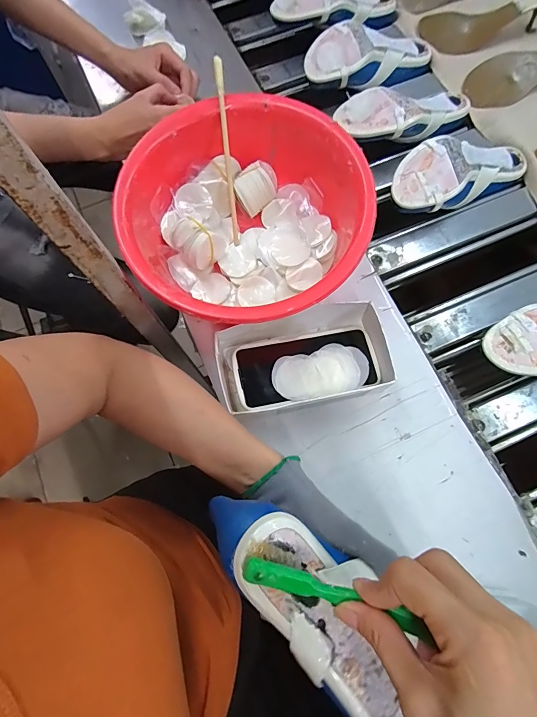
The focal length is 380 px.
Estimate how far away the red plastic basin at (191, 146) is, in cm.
45.8
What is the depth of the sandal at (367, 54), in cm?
62.0
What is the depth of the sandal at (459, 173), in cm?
55.1
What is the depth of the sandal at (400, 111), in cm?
57.8
